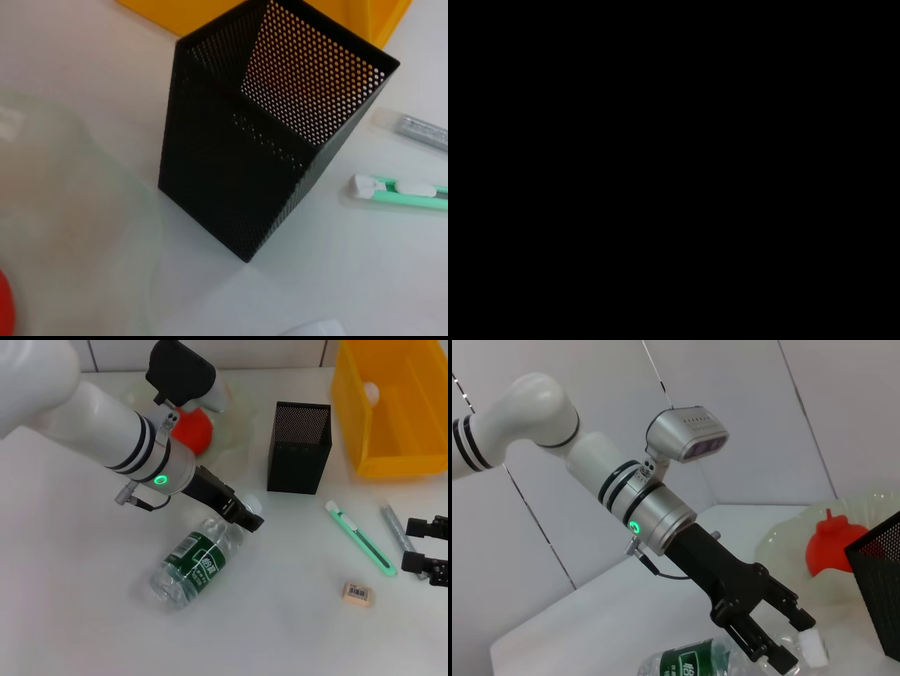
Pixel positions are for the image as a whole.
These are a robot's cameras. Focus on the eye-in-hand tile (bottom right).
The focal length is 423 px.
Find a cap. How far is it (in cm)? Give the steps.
Pixel: (813, 646)
Edge pixels: (801, 652), (823, 645)
Size in the image = √((823 − 801)² + (652 − 645)²) = 23 px
Actual size ≈ 2.0 cm
Distance = focal length × actual size / size in the image = 423 × 2.0 / 23 = 36.8 cm
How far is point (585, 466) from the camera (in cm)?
41.2
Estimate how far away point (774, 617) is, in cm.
50.3
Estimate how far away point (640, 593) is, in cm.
75.7
